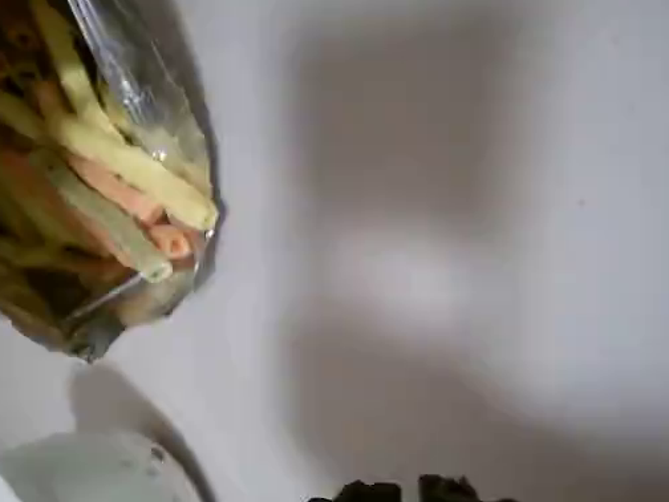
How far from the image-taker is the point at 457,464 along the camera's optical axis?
0.167 metres

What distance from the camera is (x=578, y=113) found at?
0.390 ft

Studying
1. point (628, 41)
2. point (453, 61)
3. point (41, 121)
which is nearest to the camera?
point (628, 41)

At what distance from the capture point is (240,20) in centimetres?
16.7

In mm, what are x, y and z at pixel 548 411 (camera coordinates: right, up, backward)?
(44, -33, -144)

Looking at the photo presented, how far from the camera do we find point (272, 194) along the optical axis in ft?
0.589

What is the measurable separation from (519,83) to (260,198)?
80mm

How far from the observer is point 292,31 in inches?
6.20

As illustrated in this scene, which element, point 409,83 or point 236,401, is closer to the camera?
point 409,83

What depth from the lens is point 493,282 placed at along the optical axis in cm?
14.3

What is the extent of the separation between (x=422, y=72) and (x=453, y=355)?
61 mm

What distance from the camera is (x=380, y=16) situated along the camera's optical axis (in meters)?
0.140

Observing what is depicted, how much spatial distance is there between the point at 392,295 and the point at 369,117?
0.040 m

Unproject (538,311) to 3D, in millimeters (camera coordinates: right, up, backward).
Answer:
(40, -12, -138)

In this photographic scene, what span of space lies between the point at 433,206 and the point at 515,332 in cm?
3.1

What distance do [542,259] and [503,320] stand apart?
0.056 ft

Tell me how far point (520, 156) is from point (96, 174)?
0.124 meters

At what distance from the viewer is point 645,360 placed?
0.410 feet

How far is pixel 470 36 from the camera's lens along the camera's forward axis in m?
0.128

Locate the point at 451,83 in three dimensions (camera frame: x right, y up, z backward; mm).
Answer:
(22, 32, -135)

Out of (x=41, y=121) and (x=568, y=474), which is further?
(x=41, y=121)

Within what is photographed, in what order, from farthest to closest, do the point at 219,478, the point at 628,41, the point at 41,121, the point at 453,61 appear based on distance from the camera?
the point at 219,478 → the point at 41,121 → the point at 453,61 → the point at 628,41
